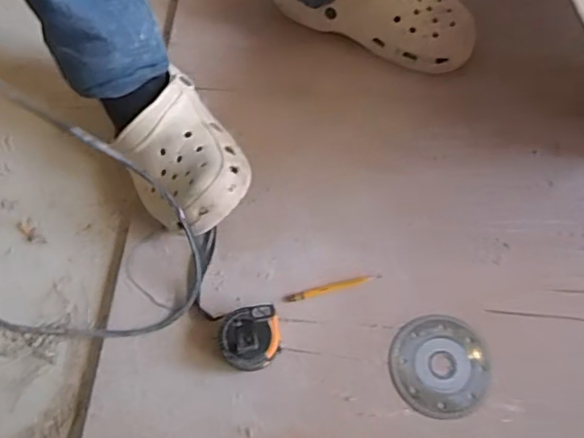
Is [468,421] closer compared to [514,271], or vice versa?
[468,421]

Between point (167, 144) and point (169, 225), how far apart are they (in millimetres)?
86

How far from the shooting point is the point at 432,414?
526mm

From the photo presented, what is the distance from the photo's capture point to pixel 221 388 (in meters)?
0.545

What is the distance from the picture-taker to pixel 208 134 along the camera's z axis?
585 millimetres

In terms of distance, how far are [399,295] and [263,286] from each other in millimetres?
143

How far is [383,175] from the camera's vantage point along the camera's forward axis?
65.7 centimetres

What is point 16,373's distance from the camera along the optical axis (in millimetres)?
575

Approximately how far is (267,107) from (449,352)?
36.9 cm

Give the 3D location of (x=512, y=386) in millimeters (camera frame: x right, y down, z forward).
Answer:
(212, 160, 531)

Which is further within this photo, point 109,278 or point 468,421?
point 109,278

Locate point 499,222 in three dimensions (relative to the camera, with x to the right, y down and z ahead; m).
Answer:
(0.228, 0.004, 0.611)

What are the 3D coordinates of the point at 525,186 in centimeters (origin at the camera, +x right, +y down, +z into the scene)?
(26.6, -3.7, 63.0)

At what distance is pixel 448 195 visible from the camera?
25.23 inches

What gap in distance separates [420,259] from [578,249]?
169 mm

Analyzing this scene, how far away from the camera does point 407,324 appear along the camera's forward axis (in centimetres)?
55.9

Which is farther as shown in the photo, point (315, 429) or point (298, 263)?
point (298, 263)

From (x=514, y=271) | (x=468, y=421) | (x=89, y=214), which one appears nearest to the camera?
(x=468, y=421)

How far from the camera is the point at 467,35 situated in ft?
2.174

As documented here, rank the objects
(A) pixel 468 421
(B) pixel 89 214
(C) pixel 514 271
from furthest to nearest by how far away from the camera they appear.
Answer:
(B) pixel 89 214 → (C) pixel 514 271 → (A) pixel 468 421

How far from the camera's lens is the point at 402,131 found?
2.282 ft

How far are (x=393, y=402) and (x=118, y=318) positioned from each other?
0.293m

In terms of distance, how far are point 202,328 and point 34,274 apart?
0.209 m
